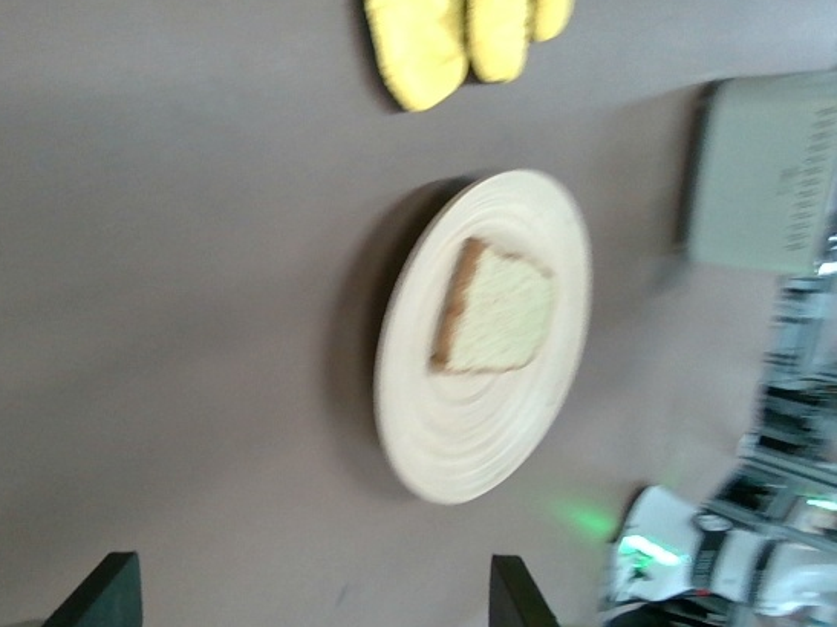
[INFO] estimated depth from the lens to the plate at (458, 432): 557 mm
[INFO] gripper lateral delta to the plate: 109 mm to the right
